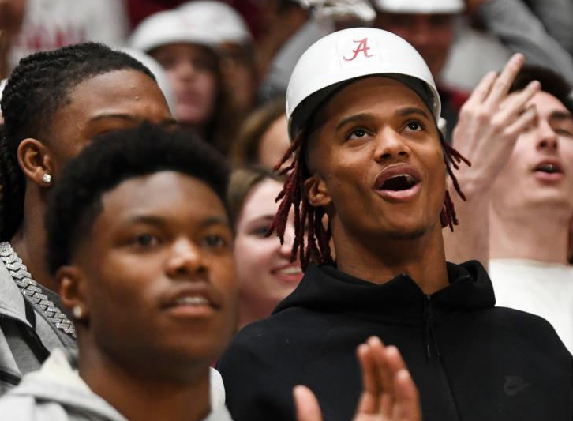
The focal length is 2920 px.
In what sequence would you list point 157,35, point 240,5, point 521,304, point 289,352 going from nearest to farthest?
1. point 289,352
2. point 521,304
3. point 157,35
4. point 240,5

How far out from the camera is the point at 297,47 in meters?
13.6

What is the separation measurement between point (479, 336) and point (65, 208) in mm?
1952

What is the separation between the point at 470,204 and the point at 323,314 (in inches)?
67.2

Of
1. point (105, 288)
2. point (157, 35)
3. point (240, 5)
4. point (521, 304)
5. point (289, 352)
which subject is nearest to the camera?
point (105, 288)

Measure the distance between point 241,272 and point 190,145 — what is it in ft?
14.9

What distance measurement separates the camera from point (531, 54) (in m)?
13.6

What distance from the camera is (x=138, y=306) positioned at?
5.36 meters

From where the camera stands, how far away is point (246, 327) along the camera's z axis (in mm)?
7371

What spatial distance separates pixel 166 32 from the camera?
15.2 metres

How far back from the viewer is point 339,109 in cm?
750

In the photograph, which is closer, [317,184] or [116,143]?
[116,143]

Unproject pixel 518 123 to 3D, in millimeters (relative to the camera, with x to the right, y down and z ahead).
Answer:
(731, -273, 9176)

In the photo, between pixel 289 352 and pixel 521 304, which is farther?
pixel 521 304

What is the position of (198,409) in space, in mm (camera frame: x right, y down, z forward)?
(-169, 381, 5597)

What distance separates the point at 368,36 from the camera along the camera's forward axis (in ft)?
25.2

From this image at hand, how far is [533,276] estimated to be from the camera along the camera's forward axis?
9993 mm

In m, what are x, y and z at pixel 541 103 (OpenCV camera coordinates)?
(0.90, -0.38, 10.37)

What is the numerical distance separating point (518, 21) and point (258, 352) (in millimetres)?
6778

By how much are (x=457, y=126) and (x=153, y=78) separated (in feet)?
6.07

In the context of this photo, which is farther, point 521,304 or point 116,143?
point 521,304

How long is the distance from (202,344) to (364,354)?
43 cm

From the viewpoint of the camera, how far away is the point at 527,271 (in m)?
10.0
